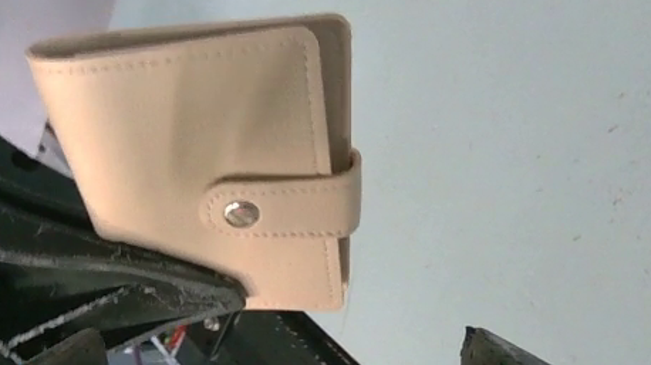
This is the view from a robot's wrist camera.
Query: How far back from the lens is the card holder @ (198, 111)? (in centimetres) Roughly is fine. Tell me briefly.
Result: The card holder @ (198, 111) has a depth from the camera of 16 centimetres.
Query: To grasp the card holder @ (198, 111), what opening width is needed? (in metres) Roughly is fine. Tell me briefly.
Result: The estimated width of the card holder @ (198, 111) is 0.08 metres.
